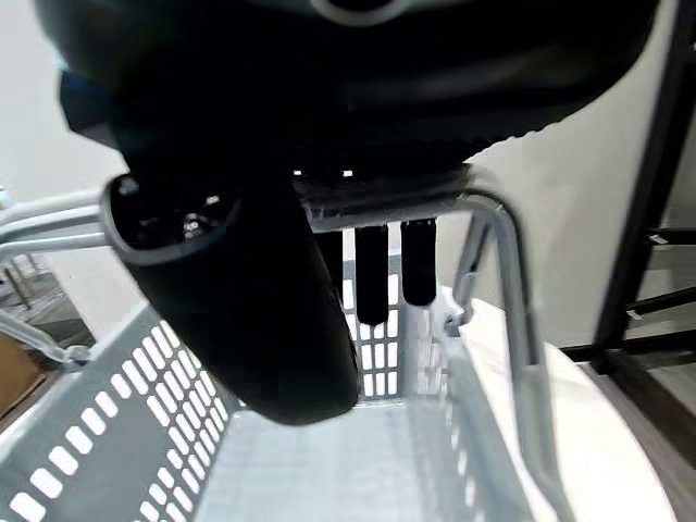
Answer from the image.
* **the spot at pixel [674, 59] distance from viewpoint:** 50.6 cm
* **far object the spot at pixel [141, 334] vs the spot at pixel [86, 59]:** the spot at pixel [141, 334]
* **real distance the spot at pixel [262, 409] to the spot at pixel [86, 59]:** 7.1 cm
* **the spot at pixel [437, 138] camera range:** 5.9 cm
